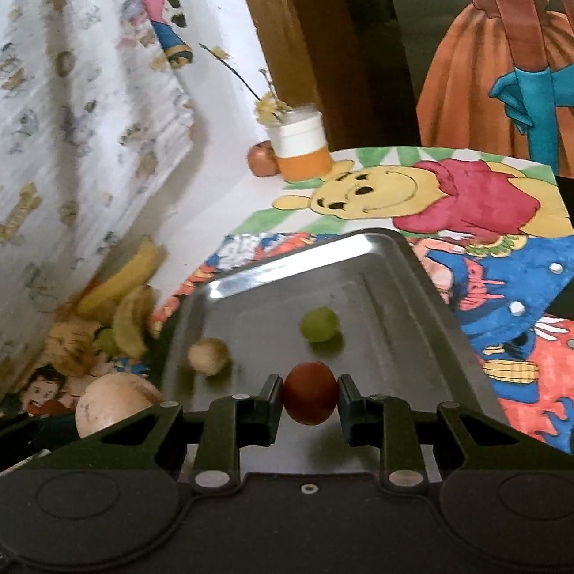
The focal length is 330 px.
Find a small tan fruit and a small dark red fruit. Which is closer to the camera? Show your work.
Small tan fruit: pixel (208, 356), depth ≈ 22.2 cm
Small dark red fruit: pixel (309, 392), depth ≈ 12.7 cm
Compare the depths: 12.7 < 22.2
Closer: small dark red fruit
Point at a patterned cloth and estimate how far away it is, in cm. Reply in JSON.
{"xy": [63, 133], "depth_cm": 25.9}
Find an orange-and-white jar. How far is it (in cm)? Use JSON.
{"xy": [302, 146], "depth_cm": 42.1}
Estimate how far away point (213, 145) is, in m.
0.478
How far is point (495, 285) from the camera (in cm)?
21.5
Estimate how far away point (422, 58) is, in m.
0.484
